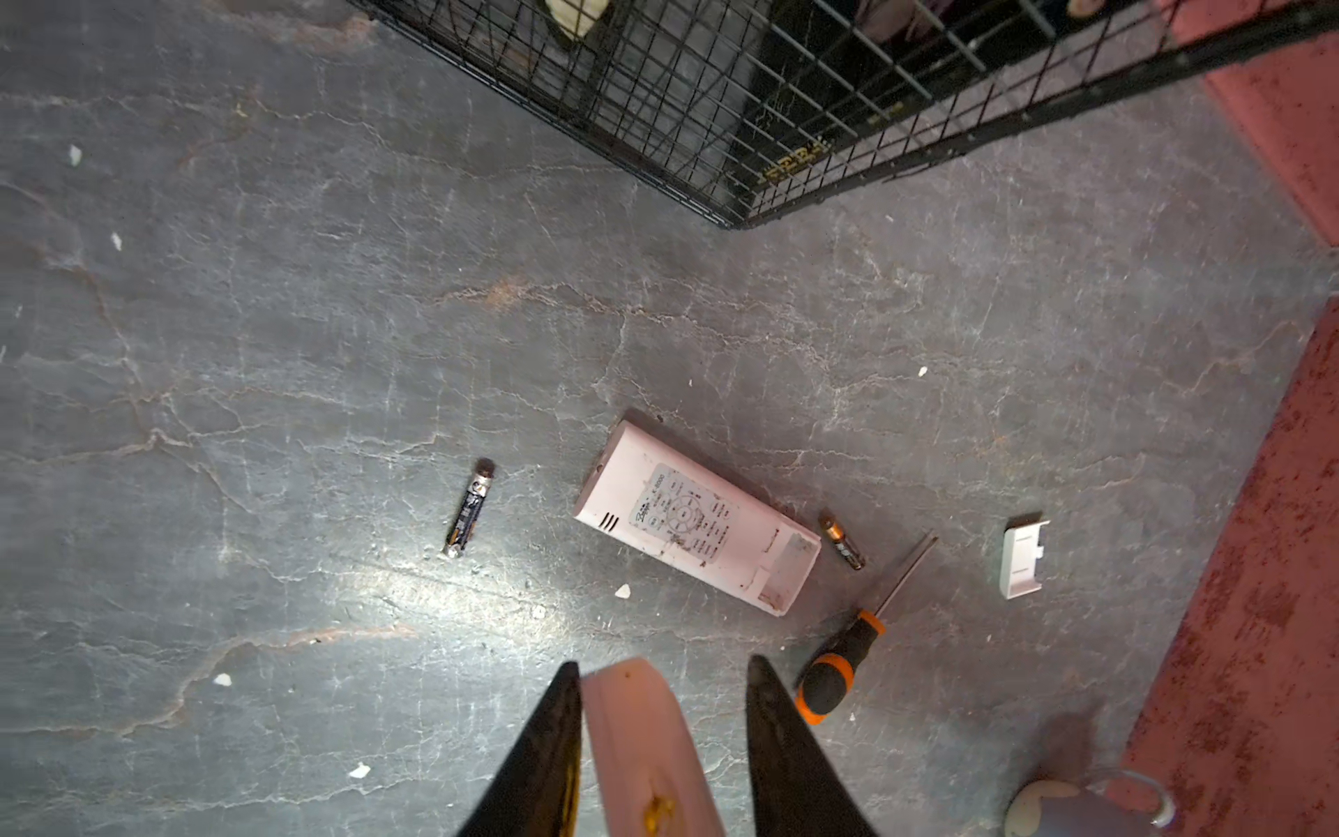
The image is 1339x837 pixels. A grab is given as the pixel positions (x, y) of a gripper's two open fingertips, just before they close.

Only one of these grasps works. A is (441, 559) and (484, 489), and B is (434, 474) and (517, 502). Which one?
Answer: B

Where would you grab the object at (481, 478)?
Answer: [[436, 501], [498, 522]]

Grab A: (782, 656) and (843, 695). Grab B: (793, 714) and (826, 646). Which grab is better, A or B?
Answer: A

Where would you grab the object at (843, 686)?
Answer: [[793, 706], [875, 605]]

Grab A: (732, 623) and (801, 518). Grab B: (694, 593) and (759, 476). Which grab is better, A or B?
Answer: B

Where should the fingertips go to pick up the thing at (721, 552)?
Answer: [[672, 581], [736, 463]]

